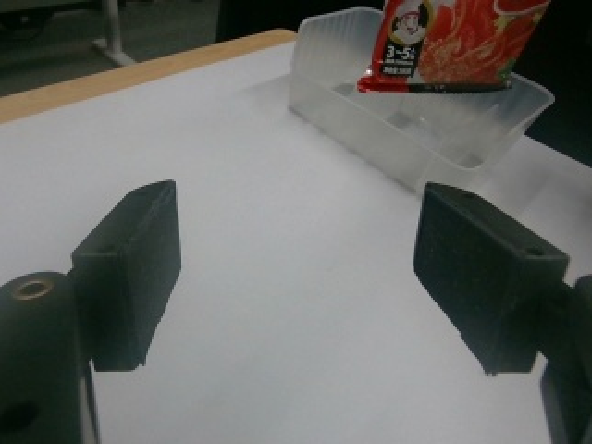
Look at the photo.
Prompt: Judging by depth only, is the point at [337, 60] nearer to the viewer than the point at [280, 241]?
Response: no

Prompt: I want to know how far the point at [341, 34] is from the camera.
Response: about 48.0 centimetres

Prompt: How far does the camera sit from the point at [217, 369]?
Response: about 23.8 centimetres

Prompt: Work out how far the point at [306, 298] is from the camera's viewpoint.
Response: about 28.8 centimetres

Prompt: What's the distance to the point at [317, 419] from the camera position?
Response: about 23.1 centimetres

Prompt: Estimate how far from the lens the point at [424, 158] is.
Response: about 37.1 centimetres

